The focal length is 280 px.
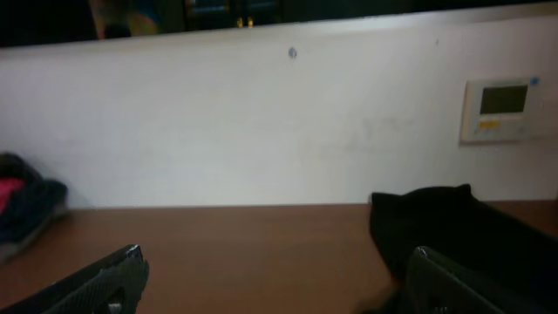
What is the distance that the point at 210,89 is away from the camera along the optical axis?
23.49 inches

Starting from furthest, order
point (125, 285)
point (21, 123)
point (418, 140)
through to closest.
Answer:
point (21, 123), point (418, 140), point (125, 285)

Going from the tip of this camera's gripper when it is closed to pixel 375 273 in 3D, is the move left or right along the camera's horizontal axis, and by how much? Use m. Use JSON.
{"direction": "right", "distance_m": 0.148}

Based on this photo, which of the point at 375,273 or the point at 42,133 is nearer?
the point at 375,273

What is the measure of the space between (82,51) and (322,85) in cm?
51.3

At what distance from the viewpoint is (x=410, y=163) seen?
0.61m

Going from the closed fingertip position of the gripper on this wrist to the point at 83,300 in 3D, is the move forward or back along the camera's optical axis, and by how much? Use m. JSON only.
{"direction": "back", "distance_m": 0.029}

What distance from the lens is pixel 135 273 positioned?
8.9 cm

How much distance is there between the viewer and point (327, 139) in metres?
0.61

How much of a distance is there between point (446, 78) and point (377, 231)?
330 millimetres

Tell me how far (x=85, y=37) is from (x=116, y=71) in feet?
0.47

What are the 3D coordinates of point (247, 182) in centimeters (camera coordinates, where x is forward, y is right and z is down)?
(65.3, -6.7, 6.1)

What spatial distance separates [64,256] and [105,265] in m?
0.58

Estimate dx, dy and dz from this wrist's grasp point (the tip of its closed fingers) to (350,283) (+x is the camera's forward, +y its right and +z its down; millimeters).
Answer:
(312, 107, 148)

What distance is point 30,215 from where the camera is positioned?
0.58m

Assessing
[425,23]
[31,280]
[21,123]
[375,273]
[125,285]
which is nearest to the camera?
[125,285]

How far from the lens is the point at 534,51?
526 millimetres

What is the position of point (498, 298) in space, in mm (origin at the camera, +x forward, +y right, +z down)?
(60, 48, 31)

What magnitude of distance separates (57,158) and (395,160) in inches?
31.01

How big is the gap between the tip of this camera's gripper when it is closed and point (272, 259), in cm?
39.9

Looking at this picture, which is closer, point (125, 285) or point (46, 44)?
point (125, 285)

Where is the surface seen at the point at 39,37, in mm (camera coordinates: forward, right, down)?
(658, -556, -278)

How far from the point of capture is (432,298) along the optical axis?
82mm

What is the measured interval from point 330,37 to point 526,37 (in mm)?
358

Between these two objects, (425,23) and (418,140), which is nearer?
(425,23)

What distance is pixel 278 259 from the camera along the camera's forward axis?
46.8 centimetres

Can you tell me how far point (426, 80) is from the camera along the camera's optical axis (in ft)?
1.82
